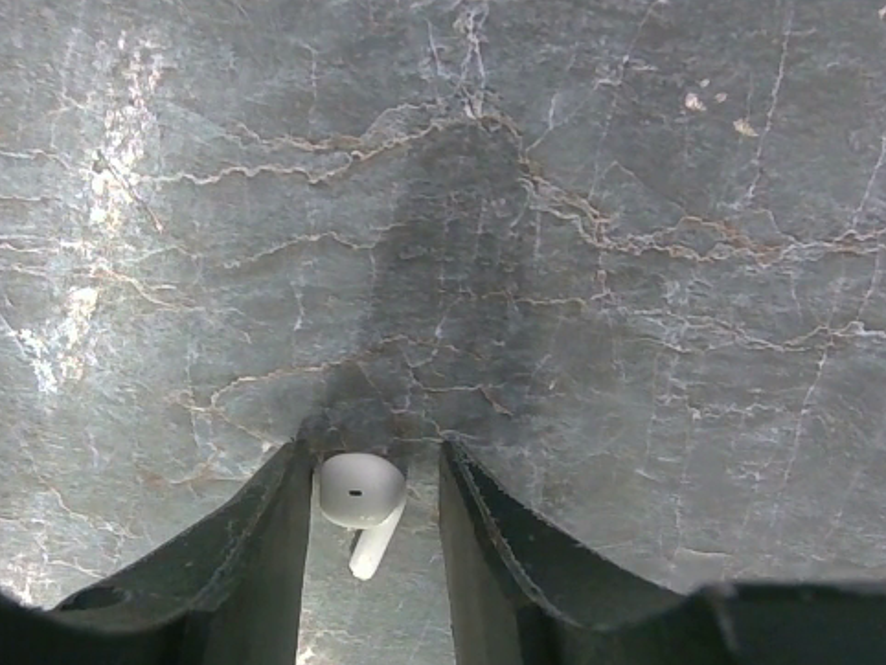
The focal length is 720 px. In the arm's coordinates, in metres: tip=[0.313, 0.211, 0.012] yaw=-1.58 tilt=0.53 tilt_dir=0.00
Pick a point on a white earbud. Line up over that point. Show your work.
White earbud: pixel (359, 489)
Spot straight below the gripper: (373, 459)
Offset right in the picture ≈ -0.003 m
Offset up in the picture ≈ -0.006 m
Picture right, in the arm's axes = (cos(yaw), sin(yaw)) = (cos(-1.58), sin(-1.58)) = (-0.009, -1.000)
Picture up, in the arm's axes = (-sin(yaw), cos(yaw)) = (1.000, -0.009)
Move = offset right × picture right + offset up × picture up = -0.003 × (-0.009, -1.000) + (-0.006) × (1.000, -0.009) = (-0.006, 0.003) m
Goal = tip + move = (0.313, 0.211) + (-0.006, 0.003) = (0.307, 0.214) m
Distance to move = √((-0.006)² + 0.003²) = 0.007 m
Lined up before moving (within 0.02 m)? 0.007 < 0.02, so yes
